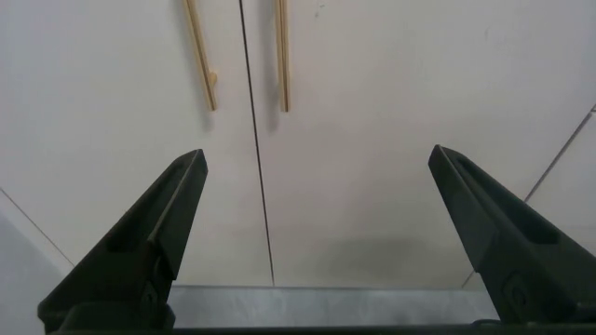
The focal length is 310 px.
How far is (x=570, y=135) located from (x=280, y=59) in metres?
0.374

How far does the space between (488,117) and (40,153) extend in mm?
545

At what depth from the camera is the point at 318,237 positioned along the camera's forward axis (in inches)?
20.30

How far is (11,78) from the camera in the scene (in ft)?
0.987

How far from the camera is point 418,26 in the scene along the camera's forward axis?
0.276 m

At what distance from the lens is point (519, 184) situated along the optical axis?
16.99 inches

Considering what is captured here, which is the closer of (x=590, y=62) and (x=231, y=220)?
(x=590, y=62)

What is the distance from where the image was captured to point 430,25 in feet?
0.904

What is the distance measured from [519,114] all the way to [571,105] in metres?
0.056

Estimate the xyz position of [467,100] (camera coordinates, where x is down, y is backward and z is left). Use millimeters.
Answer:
(-78, -333, -189)

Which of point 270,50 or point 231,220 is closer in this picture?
point 270,50

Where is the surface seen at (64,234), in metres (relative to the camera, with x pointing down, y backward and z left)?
(0.104, -0.487, 0.384)

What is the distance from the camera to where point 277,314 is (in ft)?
2.419

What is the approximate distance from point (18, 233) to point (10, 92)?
0.949 feet

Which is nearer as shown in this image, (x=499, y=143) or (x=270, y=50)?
(x=270, y=50)

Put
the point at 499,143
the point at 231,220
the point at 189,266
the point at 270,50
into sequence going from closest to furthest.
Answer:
1. the point at 270,50
2. the point at 499,143
3. the point at 231,220
4. the point at 189,266

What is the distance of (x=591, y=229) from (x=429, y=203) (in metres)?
0.329

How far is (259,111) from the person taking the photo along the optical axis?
33.7 cm

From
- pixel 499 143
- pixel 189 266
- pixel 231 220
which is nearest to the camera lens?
pixel 499 143

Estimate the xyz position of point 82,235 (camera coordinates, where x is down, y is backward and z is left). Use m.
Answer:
(0.108, -0.493, 0.359)

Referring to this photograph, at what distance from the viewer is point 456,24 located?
27.6 cm

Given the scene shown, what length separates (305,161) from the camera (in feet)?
1.287

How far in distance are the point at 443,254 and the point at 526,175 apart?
21.4cm
